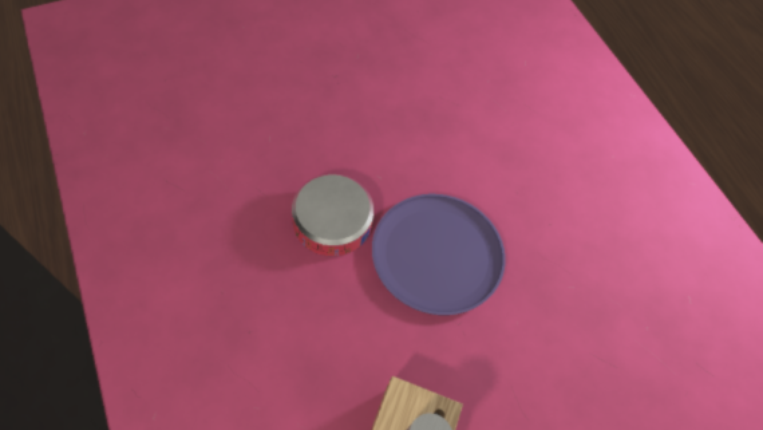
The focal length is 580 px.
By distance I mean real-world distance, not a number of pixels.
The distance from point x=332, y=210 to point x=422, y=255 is 11 cm.
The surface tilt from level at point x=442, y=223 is 0°.
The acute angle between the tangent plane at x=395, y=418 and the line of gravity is 90°.
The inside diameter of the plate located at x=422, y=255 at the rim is 13 cm.
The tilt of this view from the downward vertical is 29°.
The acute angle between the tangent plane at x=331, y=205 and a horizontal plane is 0°.
